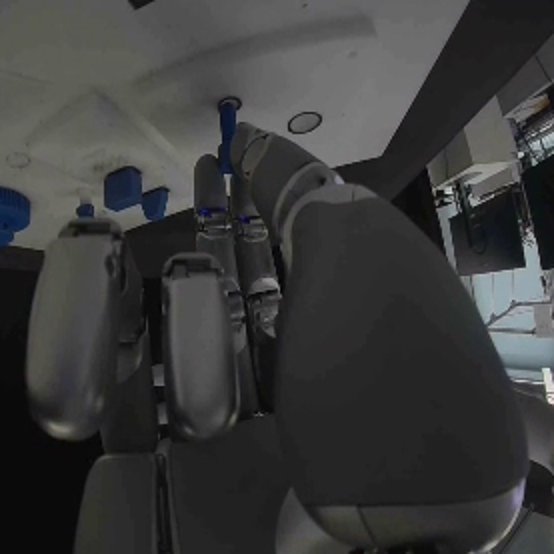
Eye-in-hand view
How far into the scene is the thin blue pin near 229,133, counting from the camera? The camera is separated from the thin blue pin near 229,133 by 120 mm.
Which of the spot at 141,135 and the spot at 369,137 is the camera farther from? Out of the spot at 141,135 and the spot at 369,137, the one further from the camera is the spot at 369,137.
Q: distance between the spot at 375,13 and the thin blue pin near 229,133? The actual distance between the spot at 375,13 and the thin blue pin near 229,133 is close to 79 mm.
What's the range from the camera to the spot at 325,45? Relative to the camera, the spot at 325,45 sits at a depth of 96 mm.
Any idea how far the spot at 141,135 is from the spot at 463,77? Taking depth into account, the spot at 141,135 and the spot at 463,77 are 209 mm apart.
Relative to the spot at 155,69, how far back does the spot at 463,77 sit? From the camera, the spot at 463,77 is more distant than the spot at 155,69 by 45 mm.
